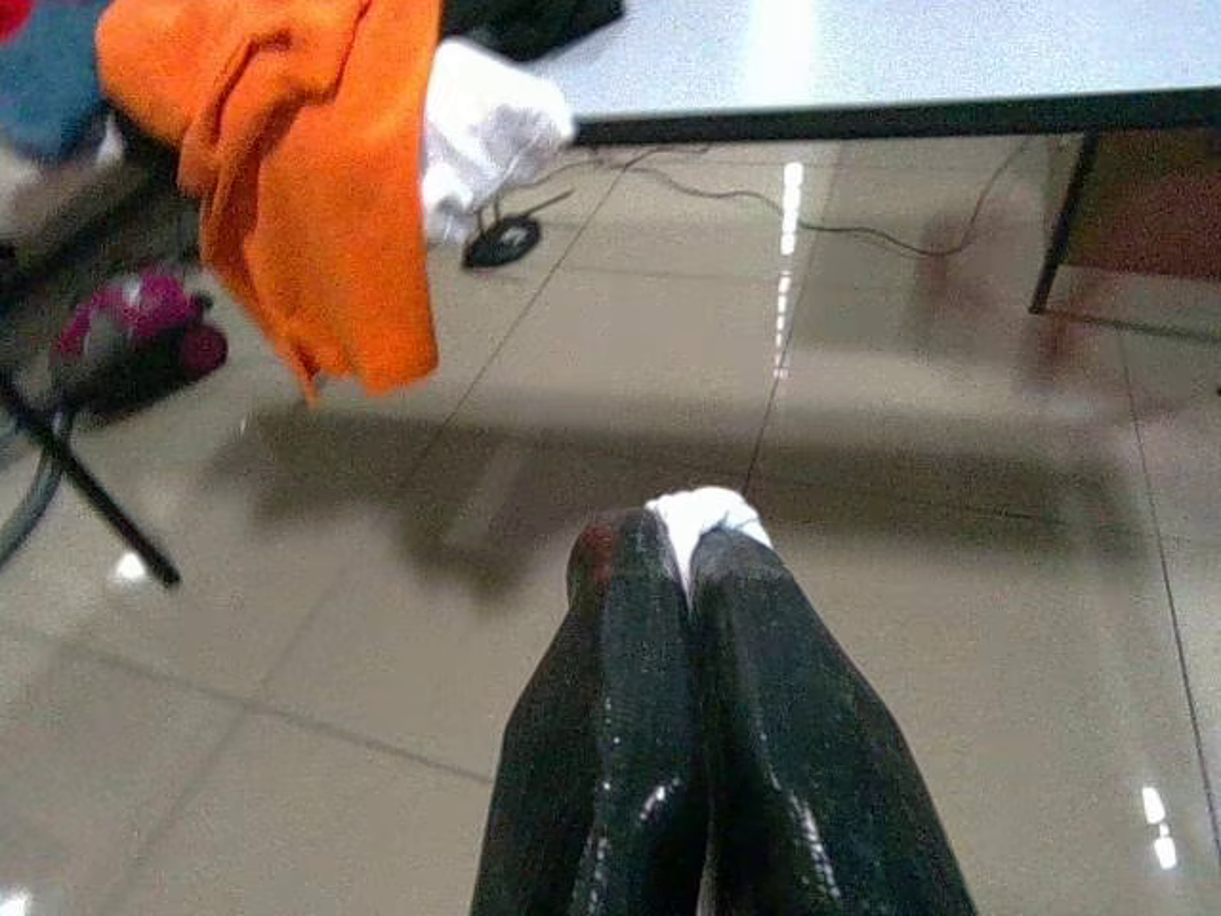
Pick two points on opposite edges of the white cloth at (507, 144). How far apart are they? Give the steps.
Physical span ≈ 8.9 cm
Edge pixels: (423, 139), (564, 148)
Span in the image = √((564 − 423)² + (148 − 139)²) = 141 px
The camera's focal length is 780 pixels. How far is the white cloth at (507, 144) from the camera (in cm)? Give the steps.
Distance = focal length × physical span ÷ span in the image = 780 × 8.9 ÷ 141 = 49.2 cm
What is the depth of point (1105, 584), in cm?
92.4
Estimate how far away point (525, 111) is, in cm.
46.4
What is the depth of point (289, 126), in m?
0.470
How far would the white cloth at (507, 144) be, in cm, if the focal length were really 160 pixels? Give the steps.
Distance = focal length × physical span ÷ span in the image = 160 × 8.9 ÷ 141 = 10.1 cm
